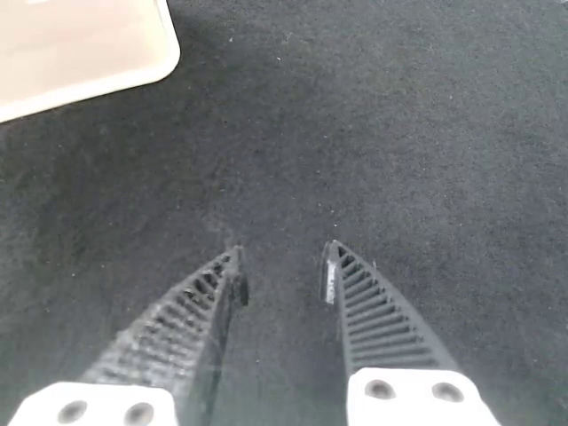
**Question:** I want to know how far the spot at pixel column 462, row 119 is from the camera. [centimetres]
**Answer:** around 20.1 centimetres

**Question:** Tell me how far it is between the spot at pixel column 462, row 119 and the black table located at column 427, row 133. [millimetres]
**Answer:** around 20 millimetres

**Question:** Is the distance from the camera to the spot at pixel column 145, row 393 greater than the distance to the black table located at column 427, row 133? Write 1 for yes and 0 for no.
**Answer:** 0

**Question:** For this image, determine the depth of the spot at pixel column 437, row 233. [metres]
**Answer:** around 0.181 metres

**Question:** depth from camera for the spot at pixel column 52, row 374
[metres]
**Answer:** around 0.163 metres

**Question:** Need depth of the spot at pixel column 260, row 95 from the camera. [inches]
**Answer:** around 8.2 inches

